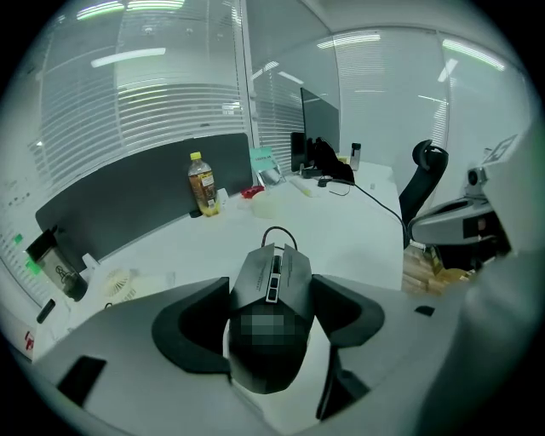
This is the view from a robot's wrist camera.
> How much more depth does the white desk located at (358, 243) have than the black computer mouse located at (274, 272)?
15 cm.
> Who is nearer to the camera, the spot at (259, 300) or the spot at (163, 215)?
The spot at (259, 300).
> please estimate depth for the spot at (254, 155)
53 cm.
> Depth estimate for the spot at (220, 190), please.
46 cm.
> Nearer to camera: the spot at (188, 149), or the spot at (264, 96)?
The spot at (188, 149).
> At what distance from the camera does the spot at (302, 240) appear?
29 cm.
